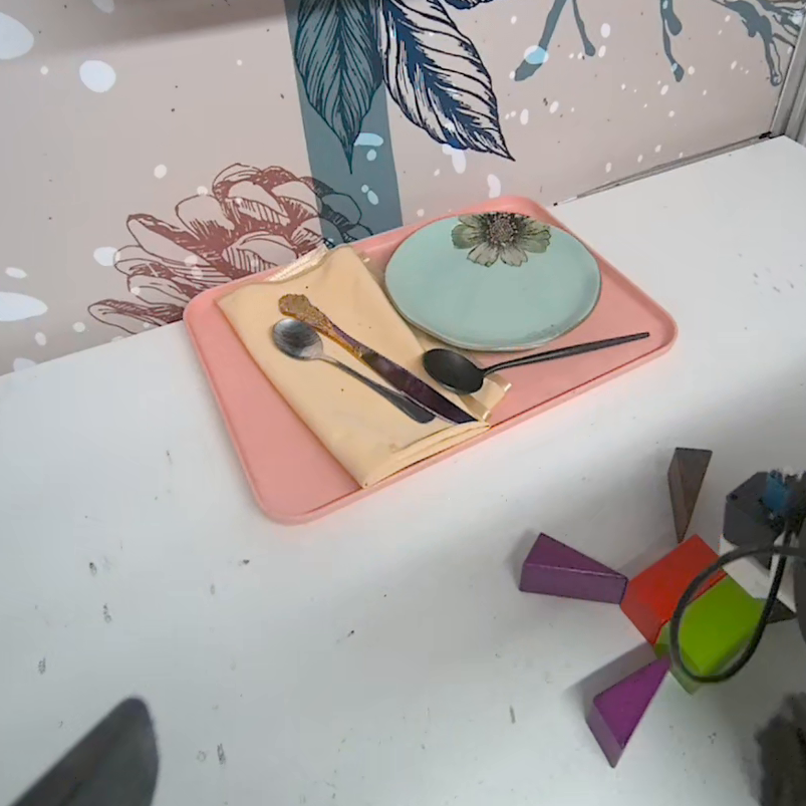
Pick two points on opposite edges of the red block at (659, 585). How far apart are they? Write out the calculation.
Real span ≈ 6.5 cm
Edges: (633, 623), (696, 536)
Span in the image = √((696 − 633)² + (623 − 536)²) = 107 px
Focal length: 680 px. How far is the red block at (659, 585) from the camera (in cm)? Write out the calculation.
Depth = focal length × real span ÷ span in the image = 680 × 6.5 ÷ 107 = 41.3 cm
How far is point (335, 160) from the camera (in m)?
0.65
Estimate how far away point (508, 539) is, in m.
0.46
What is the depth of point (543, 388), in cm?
55.5
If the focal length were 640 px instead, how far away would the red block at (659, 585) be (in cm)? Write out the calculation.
Depth = focal length × real span ÷ span in the image = 640 × 6.5 ÷ 107 = 38.9 cm
